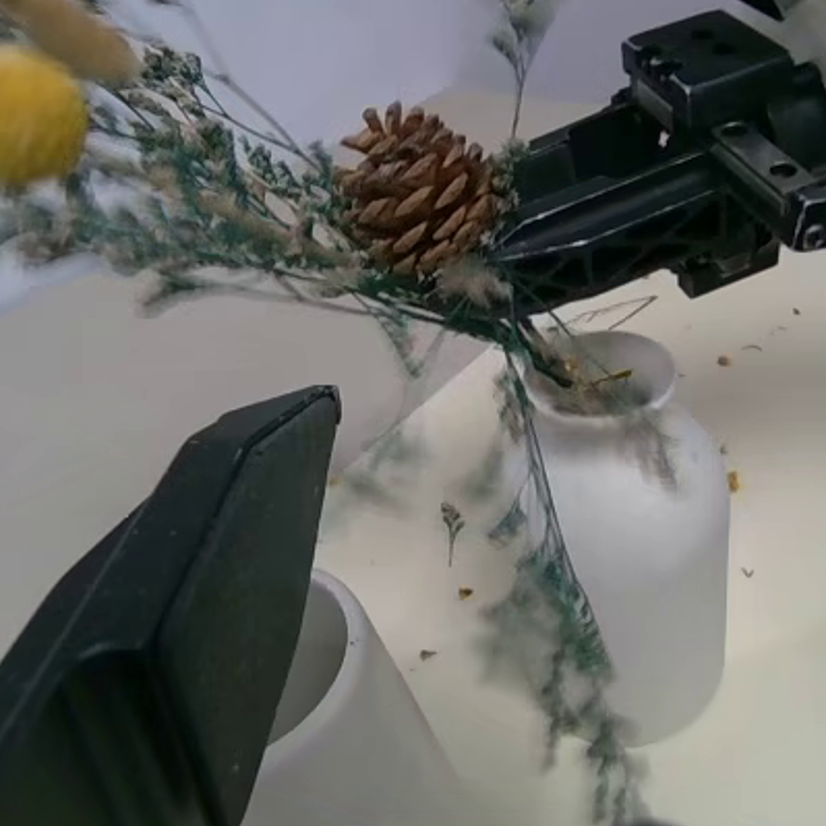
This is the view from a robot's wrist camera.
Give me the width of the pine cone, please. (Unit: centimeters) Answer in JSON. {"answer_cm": 3.8}
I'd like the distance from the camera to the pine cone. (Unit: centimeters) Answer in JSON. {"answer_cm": 17.9}
